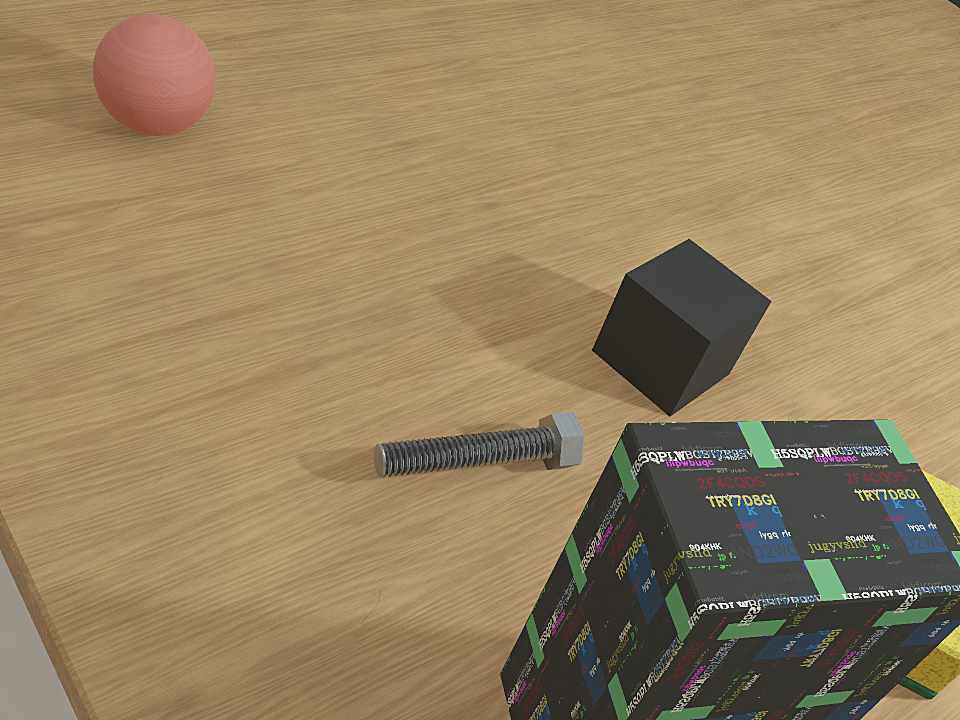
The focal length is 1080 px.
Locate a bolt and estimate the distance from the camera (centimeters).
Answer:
[487,448], 49.9 centimeters

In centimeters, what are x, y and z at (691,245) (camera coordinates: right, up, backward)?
(11.4, 6.1, -58.0)

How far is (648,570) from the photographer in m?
0.32

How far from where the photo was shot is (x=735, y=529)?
1.013 feet

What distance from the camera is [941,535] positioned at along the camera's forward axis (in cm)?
32.7

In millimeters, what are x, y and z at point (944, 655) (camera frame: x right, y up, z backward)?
(198, -126, -460)

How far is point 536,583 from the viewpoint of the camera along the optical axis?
47.5cm

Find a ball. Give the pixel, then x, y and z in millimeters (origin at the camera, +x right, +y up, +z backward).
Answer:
[154, 75], at (-175, 153, -581)

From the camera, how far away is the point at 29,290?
523 millimetres

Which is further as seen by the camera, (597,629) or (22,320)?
(22,320)

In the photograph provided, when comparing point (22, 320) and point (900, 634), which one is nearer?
point (900, 634)

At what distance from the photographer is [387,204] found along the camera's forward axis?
635mm

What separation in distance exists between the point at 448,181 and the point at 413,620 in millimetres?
308

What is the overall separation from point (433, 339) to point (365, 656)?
18.8cm

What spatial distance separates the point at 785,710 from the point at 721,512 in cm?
8.6

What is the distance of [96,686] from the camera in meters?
0.40

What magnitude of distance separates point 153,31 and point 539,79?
29.3cm

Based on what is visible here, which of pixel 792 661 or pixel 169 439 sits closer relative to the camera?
pixel 792 661

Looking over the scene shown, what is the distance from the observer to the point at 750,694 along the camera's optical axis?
33.5 centimetres
